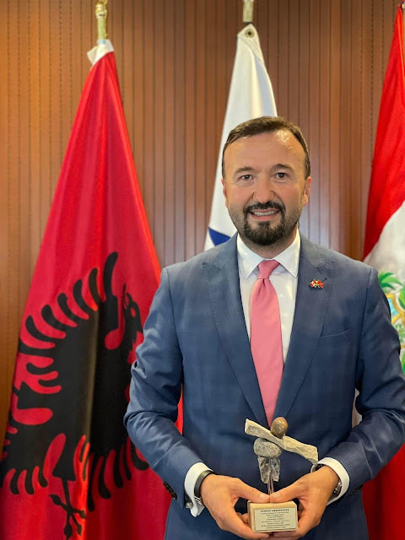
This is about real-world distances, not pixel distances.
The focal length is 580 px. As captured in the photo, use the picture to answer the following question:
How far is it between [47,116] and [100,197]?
560 millimetres

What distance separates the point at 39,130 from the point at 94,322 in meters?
0.89

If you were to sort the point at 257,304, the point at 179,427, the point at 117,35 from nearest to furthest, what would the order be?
the point at 257,304 → the point at 179,427 → the point at 117,35

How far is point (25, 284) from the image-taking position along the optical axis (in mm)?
2438

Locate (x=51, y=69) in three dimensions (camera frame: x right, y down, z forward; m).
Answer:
(-0.63, -0.83, 2.40)

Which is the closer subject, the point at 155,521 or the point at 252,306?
the point at 252,306

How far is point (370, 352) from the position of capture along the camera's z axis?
143 centimetres

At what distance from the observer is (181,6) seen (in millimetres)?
2416

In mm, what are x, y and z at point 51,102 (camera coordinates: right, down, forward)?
(-624, -693, 2406)

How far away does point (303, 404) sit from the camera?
138cm

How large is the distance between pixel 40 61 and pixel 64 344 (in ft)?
3.90

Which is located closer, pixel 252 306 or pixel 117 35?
pixel 252 306

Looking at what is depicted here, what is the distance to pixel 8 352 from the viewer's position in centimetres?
243

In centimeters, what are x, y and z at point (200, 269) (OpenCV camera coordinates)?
(-1, 0, 155)

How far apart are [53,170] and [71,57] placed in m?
0.47

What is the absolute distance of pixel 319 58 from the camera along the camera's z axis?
2420mm

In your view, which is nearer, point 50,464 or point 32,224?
point 50,464

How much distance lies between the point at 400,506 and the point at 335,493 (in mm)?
825

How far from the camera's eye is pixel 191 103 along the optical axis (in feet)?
8.00

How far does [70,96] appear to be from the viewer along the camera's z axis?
2408 millimetres

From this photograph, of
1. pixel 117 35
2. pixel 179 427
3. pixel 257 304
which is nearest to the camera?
pixel 257 304

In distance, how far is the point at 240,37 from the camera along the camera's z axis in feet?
7.11

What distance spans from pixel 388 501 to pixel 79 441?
1090 mm
